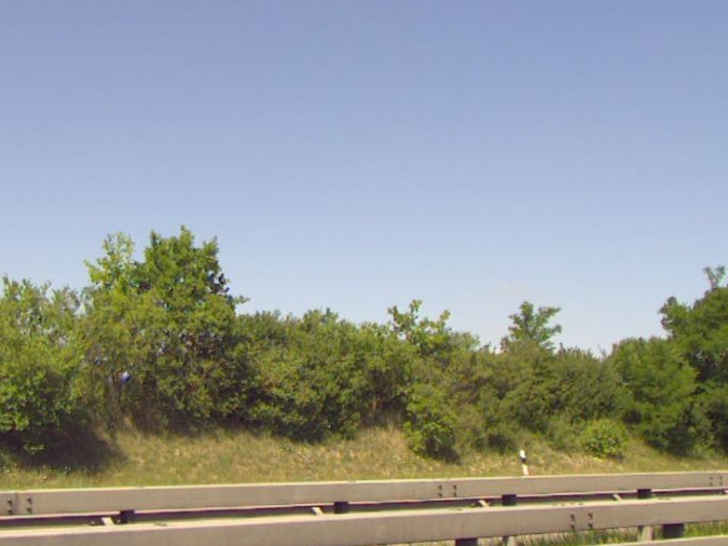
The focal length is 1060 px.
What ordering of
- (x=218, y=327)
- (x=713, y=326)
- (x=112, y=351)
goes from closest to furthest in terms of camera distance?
(x=112, y=351) → (x=218, y=327) → (x=713, y=326)

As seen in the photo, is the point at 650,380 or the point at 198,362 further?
the point at 650,380

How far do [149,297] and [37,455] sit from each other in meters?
7.13

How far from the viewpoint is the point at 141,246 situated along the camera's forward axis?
41.0m

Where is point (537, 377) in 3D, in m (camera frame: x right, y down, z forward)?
(7.47, 4.52, 49.61)

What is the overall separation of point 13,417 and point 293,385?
1132 cm

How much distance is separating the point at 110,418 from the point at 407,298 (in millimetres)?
16731

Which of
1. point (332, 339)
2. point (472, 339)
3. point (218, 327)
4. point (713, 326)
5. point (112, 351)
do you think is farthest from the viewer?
point (713, 326)

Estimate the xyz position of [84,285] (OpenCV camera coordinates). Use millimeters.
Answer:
(-10243, 335, 38217)

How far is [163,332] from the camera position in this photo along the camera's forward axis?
37321mm

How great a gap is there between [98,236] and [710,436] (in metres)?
34.7

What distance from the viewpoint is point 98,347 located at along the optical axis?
3552 centimetres

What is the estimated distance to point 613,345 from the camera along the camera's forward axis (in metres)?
54.8

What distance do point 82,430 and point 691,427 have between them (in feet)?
113

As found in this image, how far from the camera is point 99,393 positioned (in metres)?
36.5

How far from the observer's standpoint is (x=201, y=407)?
37760mm

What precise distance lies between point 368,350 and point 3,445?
17600 mm

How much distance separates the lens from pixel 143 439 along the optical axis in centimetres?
3532

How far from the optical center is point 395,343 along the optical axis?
44.5 meters

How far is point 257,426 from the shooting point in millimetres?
39602

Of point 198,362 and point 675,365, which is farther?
point 675,365

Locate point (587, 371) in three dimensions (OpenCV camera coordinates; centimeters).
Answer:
(1037, 464, 5397)

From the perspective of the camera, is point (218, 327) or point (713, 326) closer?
point (218, 327)
